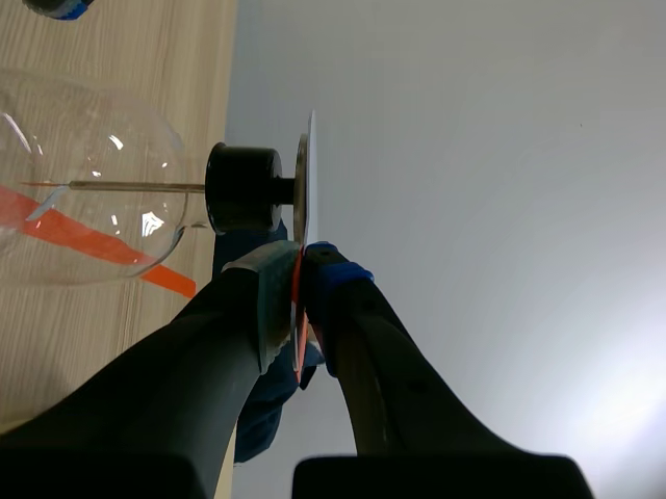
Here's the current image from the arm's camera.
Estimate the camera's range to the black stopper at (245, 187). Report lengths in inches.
6.5 in
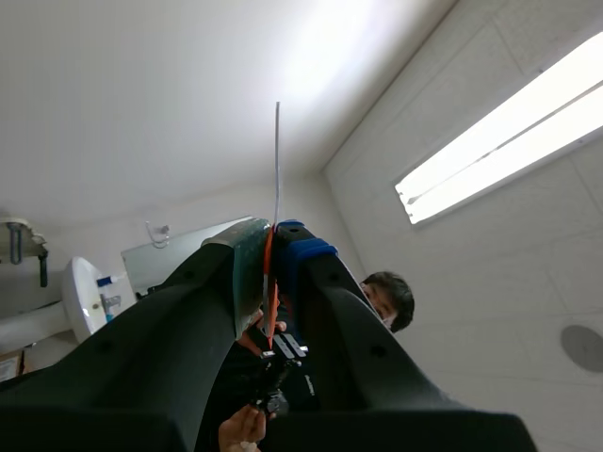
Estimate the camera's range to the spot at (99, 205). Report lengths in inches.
86.0 in
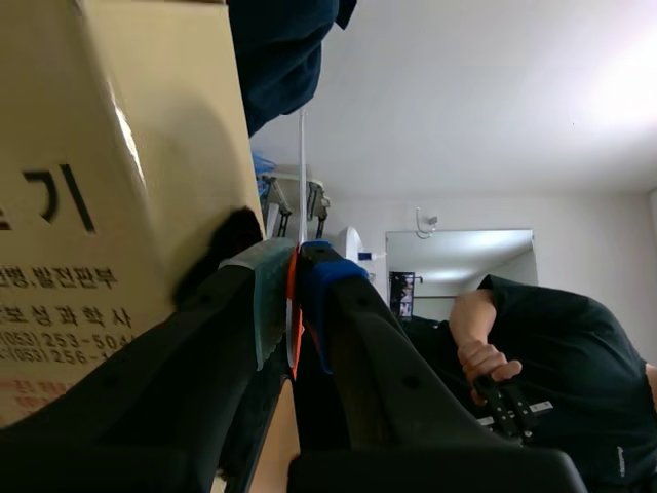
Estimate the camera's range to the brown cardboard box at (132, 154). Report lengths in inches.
4.3 in
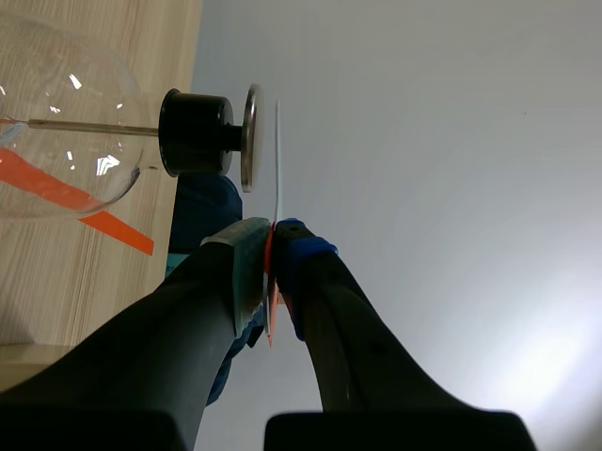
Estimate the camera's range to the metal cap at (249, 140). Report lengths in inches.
6.2 in
